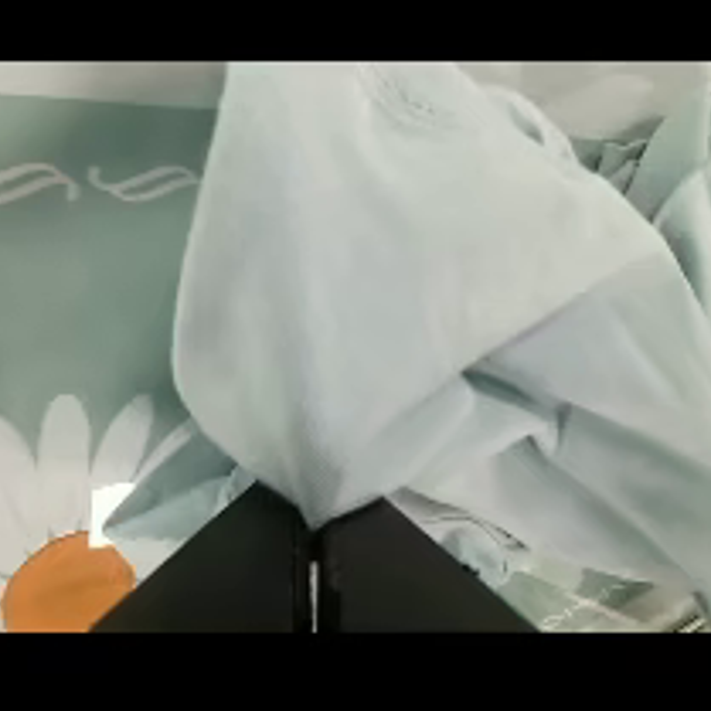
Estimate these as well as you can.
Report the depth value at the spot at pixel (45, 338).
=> 0.198 m
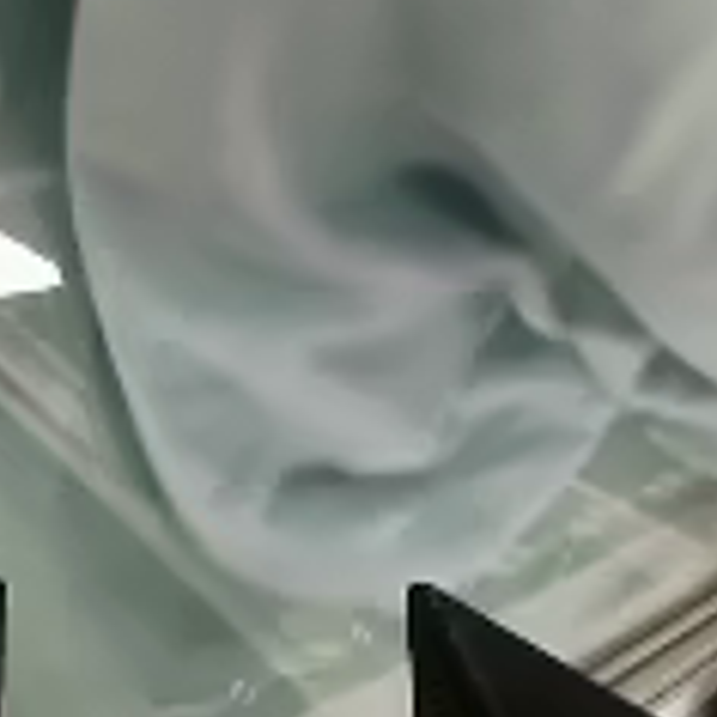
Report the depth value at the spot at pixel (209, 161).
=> 0.190 m
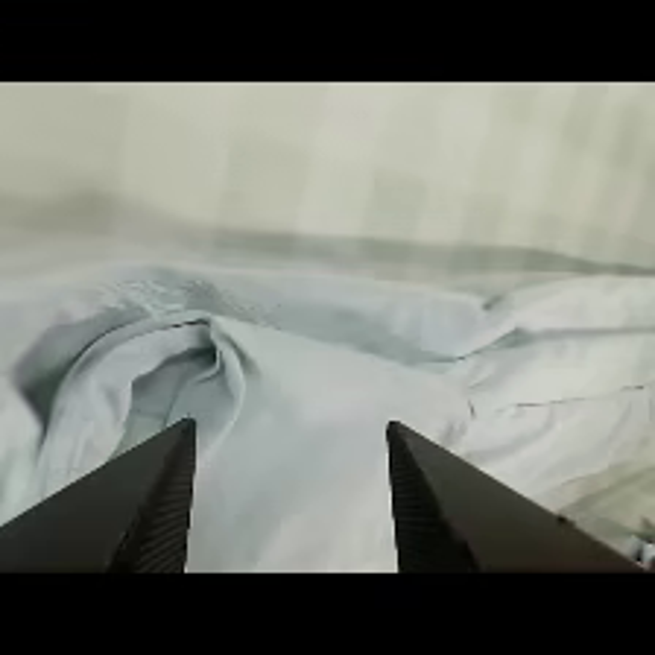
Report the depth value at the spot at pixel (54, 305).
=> 0.203 m
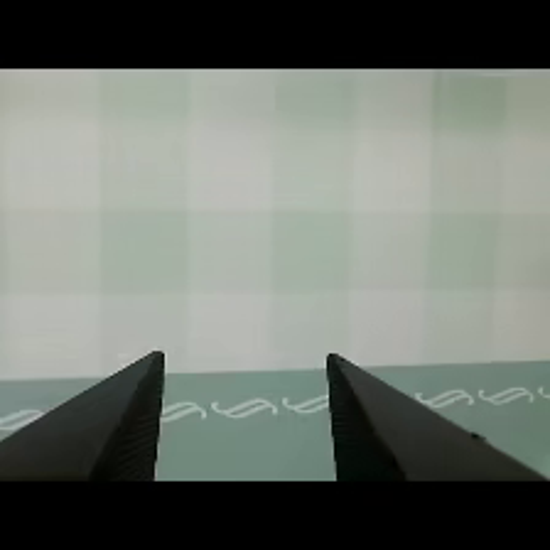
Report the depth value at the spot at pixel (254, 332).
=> 0.281 m
